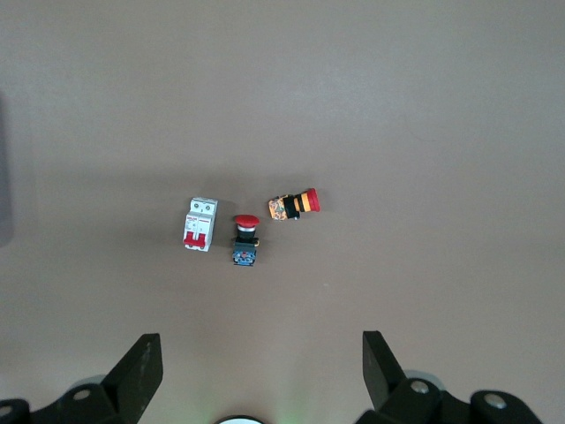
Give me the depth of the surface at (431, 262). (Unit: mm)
around 588 mm
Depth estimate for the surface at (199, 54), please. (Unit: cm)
around 50.0 cm
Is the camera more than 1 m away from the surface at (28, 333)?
no
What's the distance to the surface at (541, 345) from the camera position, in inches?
around 24.9 in
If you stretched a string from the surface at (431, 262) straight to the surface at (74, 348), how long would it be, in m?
around 0.656 m
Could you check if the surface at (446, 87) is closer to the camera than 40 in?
yes
